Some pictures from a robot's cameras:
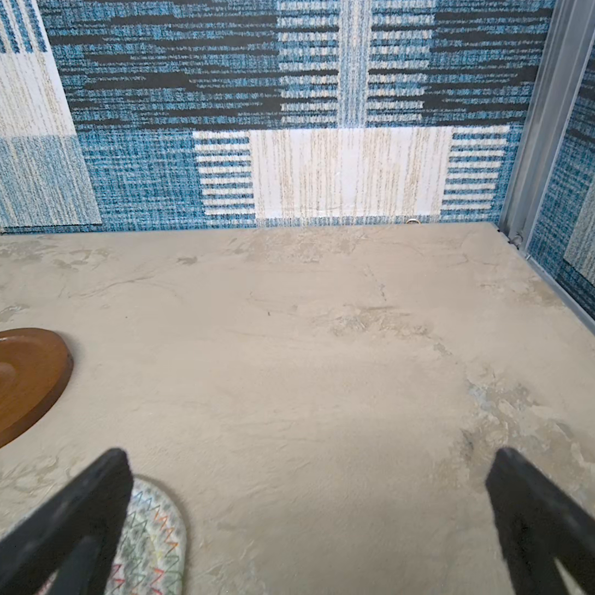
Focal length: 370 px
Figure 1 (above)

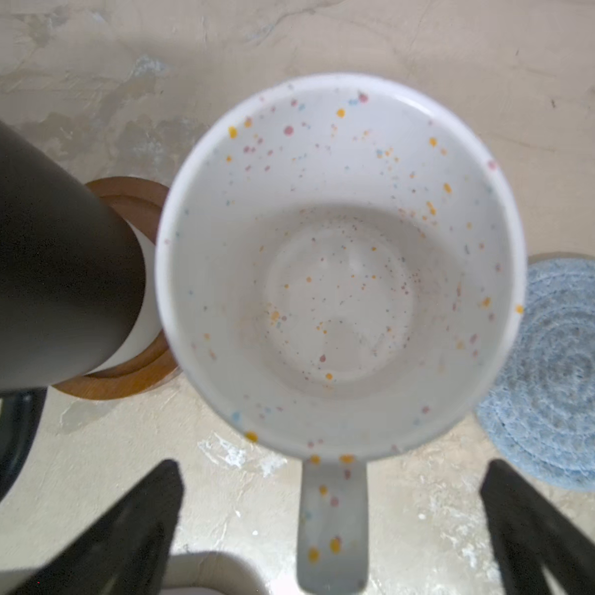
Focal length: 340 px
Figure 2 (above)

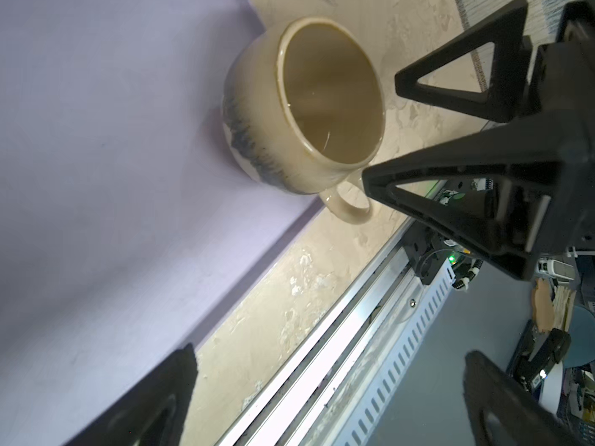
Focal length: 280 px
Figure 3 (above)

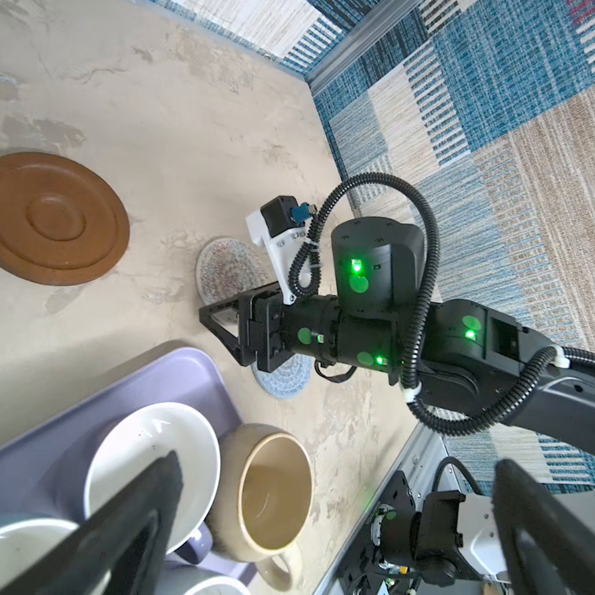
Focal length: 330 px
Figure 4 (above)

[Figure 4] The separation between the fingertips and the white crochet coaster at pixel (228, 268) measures 13.8 inches.
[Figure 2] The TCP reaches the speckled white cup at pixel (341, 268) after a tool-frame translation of 0.3 inches to the right, 0.7 inches up and 4.0 inches forward.
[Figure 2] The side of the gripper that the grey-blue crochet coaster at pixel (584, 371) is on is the right.
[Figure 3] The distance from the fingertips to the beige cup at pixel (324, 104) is 6.6 inches.
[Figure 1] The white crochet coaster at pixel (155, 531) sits 5.8 inches from the gripper's fingertips.
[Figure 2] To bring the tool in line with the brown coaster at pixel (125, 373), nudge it left.
